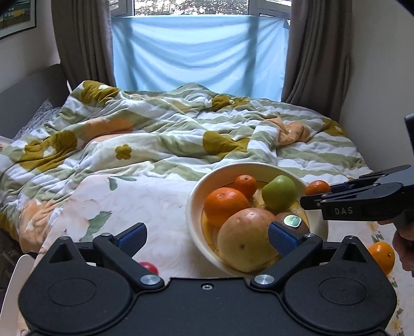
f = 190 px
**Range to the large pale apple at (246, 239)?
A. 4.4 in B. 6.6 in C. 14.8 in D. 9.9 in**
B.

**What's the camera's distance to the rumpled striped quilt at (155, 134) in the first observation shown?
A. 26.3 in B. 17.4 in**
A.

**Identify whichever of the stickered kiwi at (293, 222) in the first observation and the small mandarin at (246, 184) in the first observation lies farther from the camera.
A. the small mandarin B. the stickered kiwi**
A.

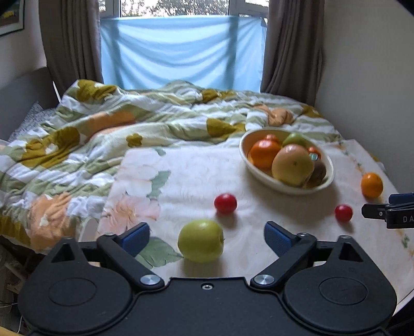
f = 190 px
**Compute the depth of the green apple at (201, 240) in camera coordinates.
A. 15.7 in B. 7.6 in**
B.

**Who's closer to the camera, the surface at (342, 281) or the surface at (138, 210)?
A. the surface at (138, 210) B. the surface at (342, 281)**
B.

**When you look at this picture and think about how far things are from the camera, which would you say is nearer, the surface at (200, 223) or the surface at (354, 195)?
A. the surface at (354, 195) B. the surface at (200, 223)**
B.

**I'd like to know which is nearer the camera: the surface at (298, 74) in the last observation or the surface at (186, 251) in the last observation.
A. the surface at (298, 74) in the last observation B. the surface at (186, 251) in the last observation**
B.

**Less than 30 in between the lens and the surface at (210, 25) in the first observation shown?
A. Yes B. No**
B.

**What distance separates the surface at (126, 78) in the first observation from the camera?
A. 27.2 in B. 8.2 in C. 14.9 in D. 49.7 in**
D.

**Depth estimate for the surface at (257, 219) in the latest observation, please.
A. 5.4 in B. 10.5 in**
B.

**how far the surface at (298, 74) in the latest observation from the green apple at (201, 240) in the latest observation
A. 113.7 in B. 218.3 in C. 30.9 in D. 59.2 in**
D.

